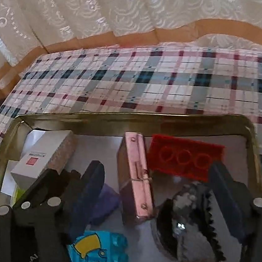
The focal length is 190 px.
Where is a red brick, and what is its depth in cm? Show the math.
Position in the image: (185, 158)
Edge pixels: (180, 176), (188, 138)
Size in the image = √((188 − 180)² + (176 − 138)²) = 39 px
Actual size ≈ 3.3 cm
Depth = focal length × actual size / size in the image = 190 × 3.3 / 39 = 16.1 cm
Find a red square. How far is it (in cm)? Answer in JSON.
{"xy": [31, 161], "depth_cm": 15.4}
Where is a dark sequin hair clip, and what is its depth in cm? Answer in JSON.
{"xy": [190, 225], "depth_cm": 11.4}
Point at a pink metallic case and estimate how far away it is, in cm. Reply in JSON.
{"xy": [136, 179], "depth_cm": 13.5}
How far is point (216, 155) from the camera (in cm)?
14.7
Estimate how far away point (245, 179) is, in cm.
14.6
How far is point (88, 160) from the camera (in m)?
0.197
